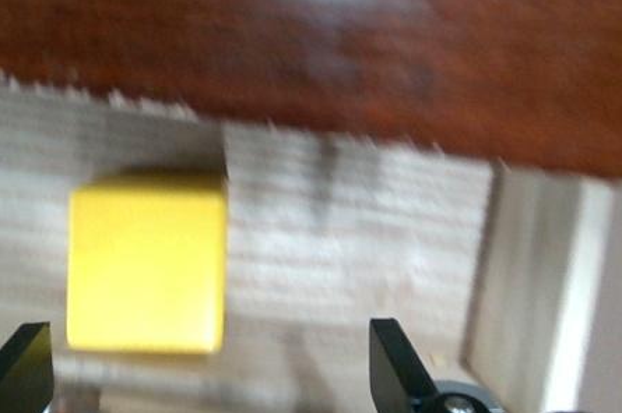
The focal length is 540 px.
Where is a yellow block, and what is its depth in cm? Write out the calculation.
Location: (146, 292)
Edge pixels: (69, 260), (224, 264)
Size in pixels = √((224 - 69)² + (264 - 260)²) = 155 px
Real size ≈ 4.9 cm
Depth = focal length · real size / size in pixels = 540 · 4.9 / 155 = 17.1 cm
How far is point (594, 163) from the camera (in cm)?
13.0
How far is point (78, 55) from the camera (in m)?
0.13
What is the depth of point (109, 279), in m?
0.17
